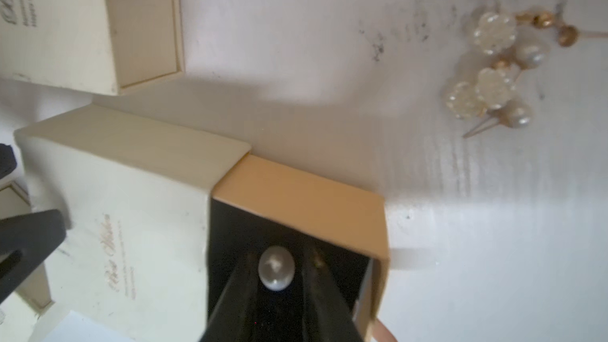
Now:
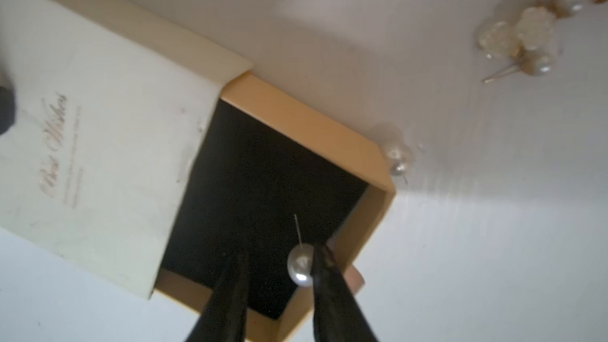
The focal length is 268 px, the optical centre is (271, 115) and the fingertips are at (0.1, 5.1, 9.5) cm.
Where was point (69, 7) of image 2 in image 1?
[95, 153]
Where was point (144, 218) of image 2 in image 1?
[184, 303]
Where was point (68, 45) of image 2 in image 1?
[100, 179]
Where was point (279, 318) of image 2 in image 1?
out of view
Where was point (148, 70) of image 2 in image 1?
[152, 189]
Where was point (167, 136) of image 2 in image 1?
[181, 236]
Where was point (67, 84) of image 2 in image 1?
[108, 206]
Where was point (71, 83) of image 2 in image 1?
[109, 205]
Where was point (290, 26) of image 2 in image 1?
[271, 107]
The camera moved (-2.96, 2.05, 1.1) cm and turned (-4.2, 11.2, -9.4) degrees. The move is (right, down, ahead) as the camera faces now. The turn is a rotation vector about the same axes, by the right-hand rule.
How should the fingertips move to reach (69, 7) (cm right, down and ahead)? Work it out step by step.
Same point in image 1: (95, 153)
Lens distortion: small, but non-square pixels can throw off triangulation
Depth by eye ≈ 7.8 cm
Right of the camera ≈ -5.9 cm
Down from the camera ≈ -2.9 cm
From the fingertips = (right, down, depth) - fingertips = (-5.9, -2.9, 7.8) - (0.1, 5.1, 9.5) = (-6.0, -8.0, -1.7) cm
Between the fingers? no
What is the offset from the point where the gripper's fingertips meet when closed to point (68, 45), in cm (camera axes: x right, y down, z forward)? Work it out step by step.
Same point in image 1: (100, 179)
Lens distortion: small, but non-square pixels can throw off triangulation
Depth by eye ≈ 8.0 cm
Right of the camera ≈ -6.1 cm
Down from the camera ≈ -1.9 cm
From the fingertips = (right, down, depth) - fingertips = (-6.1, -1.9, 8.0) - (0.1, 5.1, 9.5) = (-6.2, -7.0, -1.5) cm
Between the fingers? no
